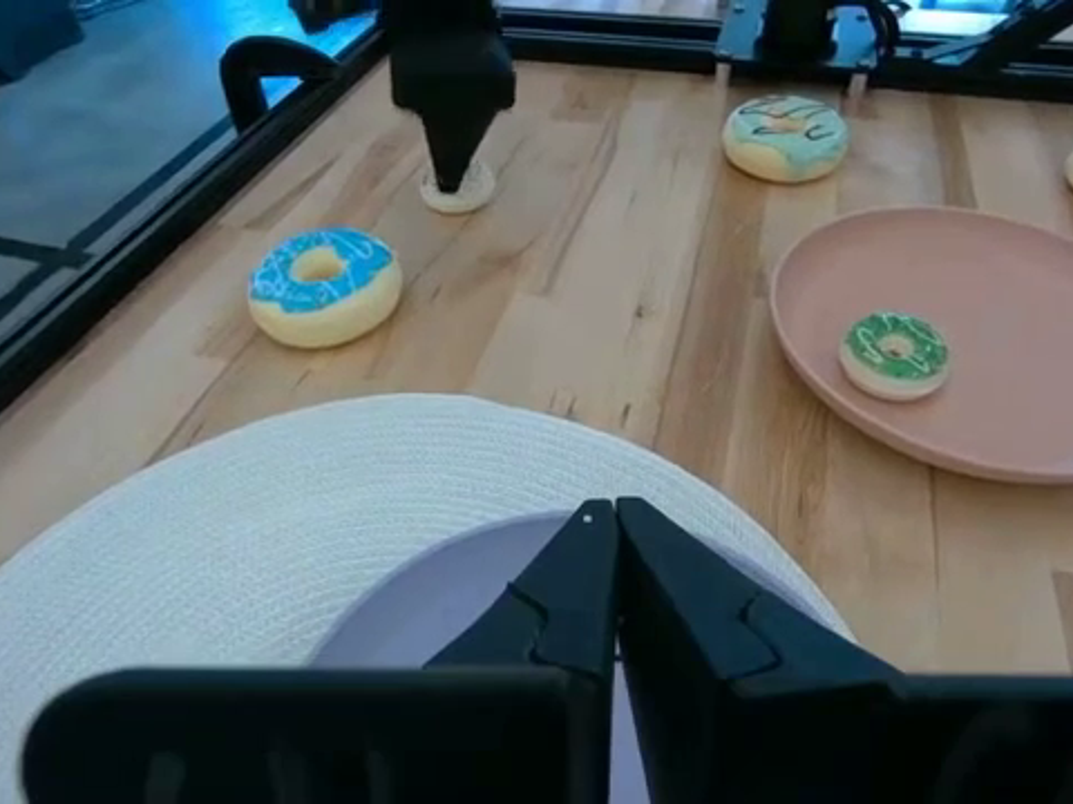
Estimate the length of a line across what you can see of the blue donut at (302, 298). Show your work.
Physical size ≈ 7.7 cm
Edges: (250, 298), (382, 241)
Size in pixels = √((382 − 250)² + (298 − 241)²) = 144 px
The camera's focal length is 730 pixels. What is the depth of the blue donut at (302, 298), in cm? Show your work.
Depth = focal length × physical size ÷ size in pixels = 730 × 7.7 ÷ 144 = 39.0 cm
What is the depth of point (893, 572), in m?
0.285
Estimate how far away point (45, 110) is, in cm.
266.9
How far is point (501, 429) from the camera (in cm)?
34.2
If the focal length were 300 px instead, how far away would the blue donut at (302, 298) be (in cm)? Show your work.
Depth = focal length × physical size ÷ size in pixels = 300 × 7.7 ÷ 144 = 16.0 cm
